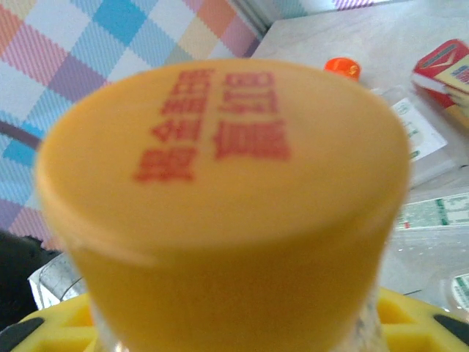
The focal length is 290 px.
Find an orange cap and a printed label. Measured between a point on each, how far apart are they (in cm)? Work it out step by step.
Orange cap: at (344, 66), depth ≈ 43.0 cm
Printed label: at (427, 141), depth ≈ 31.0 cm
Offset in the image plane ≈ 13.4 cm
Depth offset = 43.0 − 31.0 = 12.0 cm
Straight-line distance = √(offset in the image plane² + depth offset²) = √(13.4² + 12.0²) = 18.0 cm
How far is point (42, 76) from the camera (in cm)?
59.1
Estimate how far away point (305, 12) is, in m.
0.668
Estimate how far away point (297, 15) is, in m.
0.695
